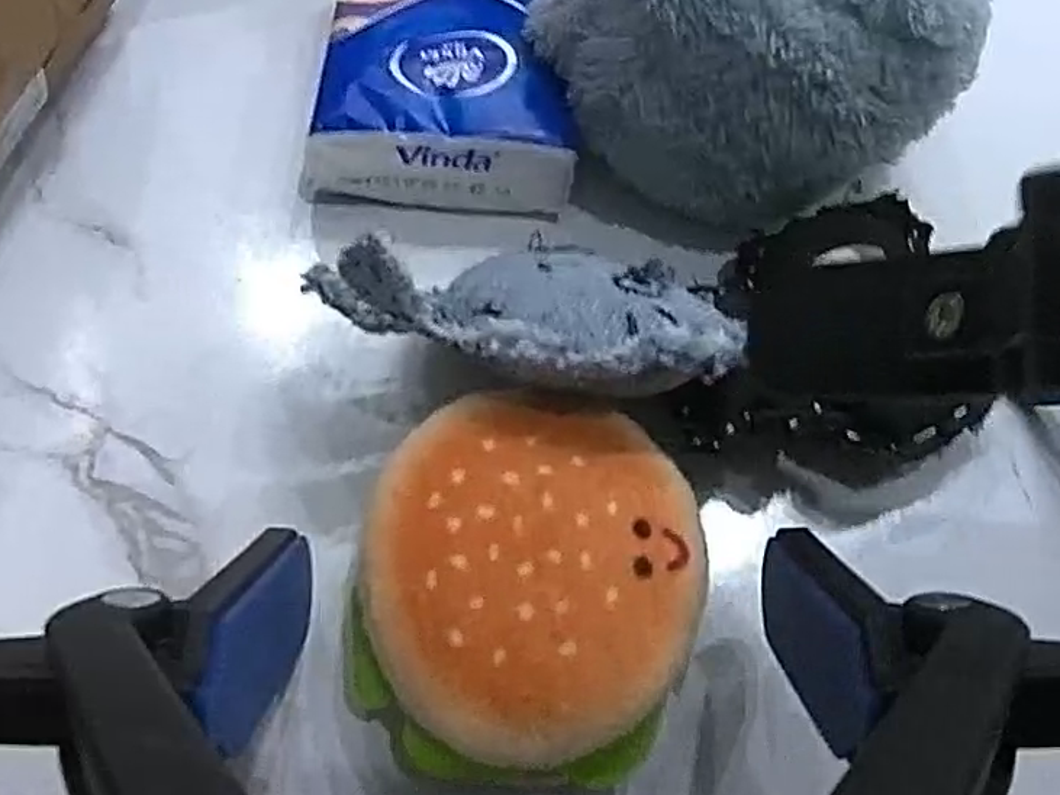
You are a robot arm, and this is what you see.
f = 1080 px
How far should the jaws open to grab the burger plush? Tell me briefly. Approximately 4.6 cm.
